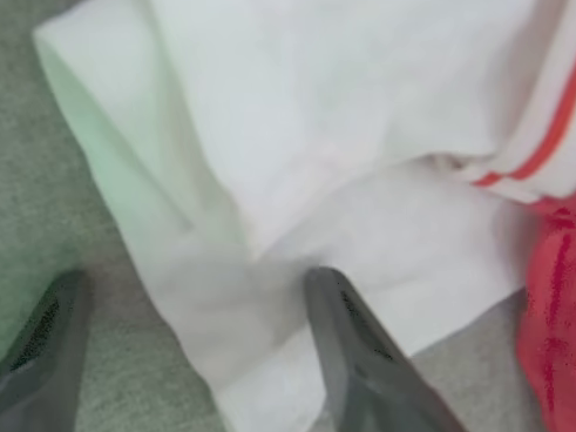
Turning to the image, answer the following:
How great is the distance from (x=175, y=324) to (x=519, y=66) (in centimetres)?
6.9

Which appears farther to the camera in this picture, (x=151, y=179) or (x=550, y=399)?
(x=550, y=399)

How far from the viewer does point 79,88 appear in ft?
0.253

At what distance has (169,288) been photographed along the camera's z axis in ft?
0.301

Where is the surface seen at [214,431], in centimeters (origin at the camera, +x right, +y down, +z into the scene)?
(-1.4, 4.1, 10.6)

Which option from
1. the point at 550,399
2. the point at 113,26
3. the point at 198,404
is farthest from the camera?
the point at 550,399

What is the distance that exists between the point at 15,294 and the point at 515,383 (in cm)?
12.0

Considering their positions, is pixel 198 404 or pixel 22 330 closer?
pixel 22 330

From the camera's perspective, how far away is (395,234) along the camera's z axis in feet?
0.360

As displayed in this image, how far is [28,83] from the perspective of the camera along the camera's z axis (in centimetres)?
7.5

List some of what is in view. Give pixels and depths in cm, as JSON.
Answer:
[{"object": "white sleeve", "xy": [346, 26], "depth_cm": 8.3}]

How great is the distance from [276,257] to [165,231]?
0.065ft

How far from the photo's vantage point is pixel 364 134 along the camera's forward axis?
90 mm

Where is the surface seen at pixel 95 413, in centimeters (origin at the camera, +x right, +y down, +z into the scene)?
(-3.2, 3.4, 9.2)

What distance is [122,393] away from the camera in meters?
0.094

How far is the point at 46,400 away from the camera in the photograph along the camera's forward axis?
0.071 m

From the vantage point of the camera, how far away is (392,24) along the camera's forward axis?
85 mm

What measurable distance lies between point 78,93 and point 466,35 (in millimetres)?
57
